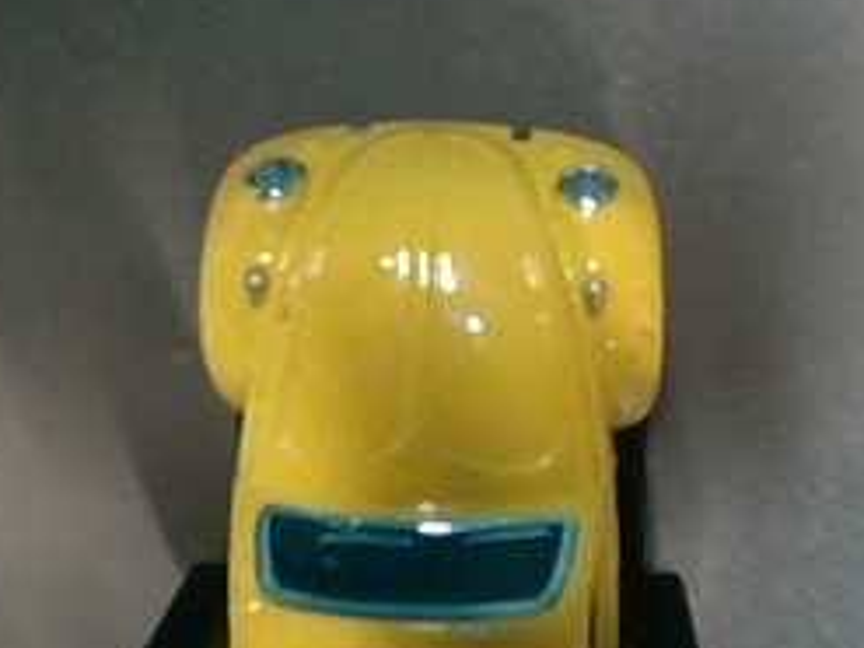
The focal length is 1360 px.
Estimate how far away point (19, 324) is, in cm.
16.2
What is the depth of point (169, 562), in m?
0.167
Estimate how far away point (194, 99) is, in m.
0.155
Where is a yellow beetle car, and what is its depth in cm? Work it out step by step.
Location: (432, 292)
Endpoints: (229, 565), (617, 565)
Apparent span = 617 - 229 = 388 px
True span ≈ 3.8 cm
Depth = focal length · true span / apparent span = 1360 · 3.8 / 388 = 13.3 cm
